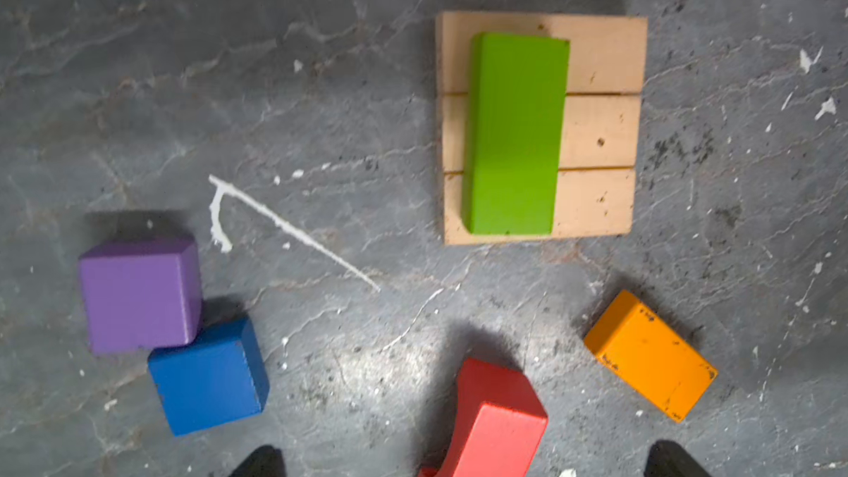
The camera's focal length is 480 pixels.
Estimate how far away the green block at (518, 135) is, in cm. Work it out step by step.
Real span ≈ 3.1 cm
Edge pixels: (466, 132), (560, 138)
Apparent span = √((560 − 466)² + (138 − 132)²) = 94 px
Depth = focal length × real span / apparent span = 480 × 3.1 / 94 = 15.8 cm
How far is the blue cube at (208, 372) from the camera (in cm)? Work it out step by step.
Real span ≈ 3.1 cm
Edge pixels: (198, 335), (222, 423)
Apparent span = √((222 − 198)² + (423 − 335)²) = 91 px
Depth = focal length × real span / apparent span = 480 × 3.1 / 91 = 16.4 cm
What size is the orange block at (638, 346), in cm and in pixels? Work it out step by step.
Real span ≈ 5.9 cm
Edge pixels: (601, 315), (700, 397)
Apparent span = √((700 − 601)² + (397 − 315)²) = 129 px
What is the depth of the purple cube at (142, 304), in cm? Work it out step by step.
Real span ≈ 3.2 cm
Edge pixels: (136, 241), (147, 347)
Apparent span = √((147 − 136)² + (347 − 241)²) = 107 px
Depth = focal length × real span / apparent span = 480 × 3.2 / 107 = 14.4 cm
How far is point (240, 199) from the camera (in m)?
0.166
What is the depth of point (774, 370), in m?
0.240
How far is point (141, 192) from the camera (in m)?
0.158
